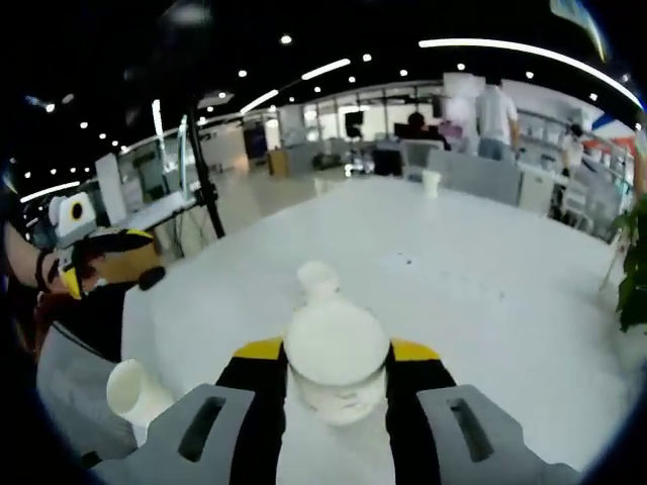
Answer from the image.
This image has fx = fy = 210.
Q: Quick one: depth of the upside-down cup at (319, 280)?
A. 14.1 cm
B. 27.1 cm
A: B
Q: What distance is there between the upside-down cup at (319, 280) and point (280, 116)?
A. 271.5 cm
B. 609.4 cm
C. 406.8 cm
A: B
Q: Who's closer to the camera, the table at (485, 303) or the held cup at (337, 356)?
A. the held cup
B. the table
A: A
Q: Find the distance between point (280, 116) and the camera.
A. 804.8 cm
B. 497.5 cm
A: B
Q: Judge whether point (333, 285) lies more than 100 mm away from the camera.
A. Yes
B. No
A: A
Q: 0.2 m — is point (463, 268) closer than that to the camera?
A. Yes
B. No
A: B
